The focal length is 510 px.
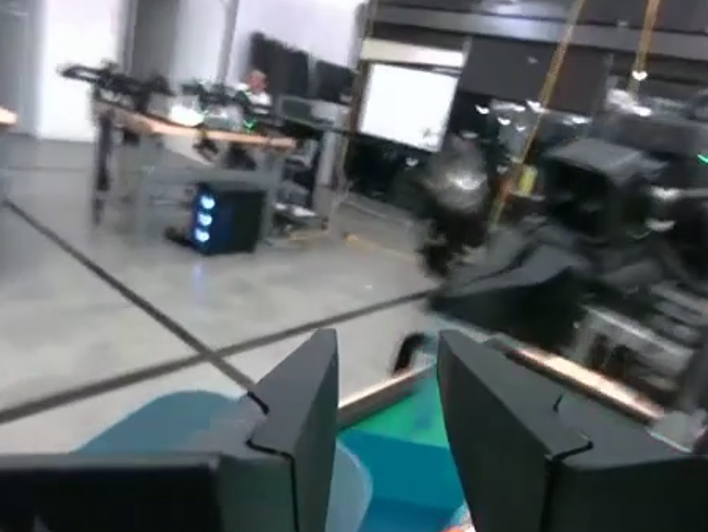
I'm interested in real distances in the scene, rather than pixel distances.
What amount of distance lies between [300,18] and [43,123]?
8.505ft

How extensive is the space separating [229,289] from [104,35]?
3.114m

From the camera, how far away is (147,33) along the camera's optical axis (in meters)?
4.414

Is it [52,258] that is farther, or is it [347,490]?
[52,258]

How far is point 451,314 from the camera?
0.266m

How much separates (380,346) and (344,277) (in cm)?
93.5

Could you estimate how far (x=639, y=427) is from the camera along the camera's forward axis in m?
0.789

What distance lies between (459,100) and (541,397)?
17.161ft

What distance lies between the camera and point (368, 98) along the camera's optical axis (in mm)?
5362

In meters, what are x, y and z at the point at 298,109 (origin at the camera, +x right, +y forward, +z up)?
(-0.412, 3.768, 1.156)

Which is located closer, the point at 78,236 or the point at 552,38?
the point at 78,236

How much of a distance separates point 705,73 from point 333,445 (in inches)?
196.78

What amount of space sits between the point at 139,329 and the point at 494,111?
3.792 meters

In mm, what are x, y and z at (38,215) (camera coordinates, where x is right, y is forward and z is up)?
(-2053, 3246, 328)

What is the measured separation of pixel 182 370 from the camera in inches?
80.25

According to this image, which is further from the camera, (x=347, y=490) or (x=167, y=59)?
(x=167, y=59)

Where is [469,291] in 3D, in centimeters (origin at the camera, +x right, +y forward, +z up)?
(5.8, 26.2, -1.3)

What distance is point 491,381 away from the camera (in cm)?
8.1

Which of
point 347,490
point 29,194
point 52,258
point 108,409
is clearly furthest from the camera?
point 29,194

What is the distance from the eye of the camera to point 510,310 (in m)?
0.271

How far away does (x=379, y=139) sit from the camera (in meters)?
5.391

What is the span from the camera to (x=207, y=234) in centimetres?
321.0

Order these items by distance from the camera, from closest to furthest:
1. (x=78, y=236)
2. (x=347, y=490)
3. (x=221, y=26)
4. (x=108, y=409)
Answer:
1. (x=347, y=490)
2. (x=108, y=409)
3. (x=78, y=236)
4. (x=221, y=26)
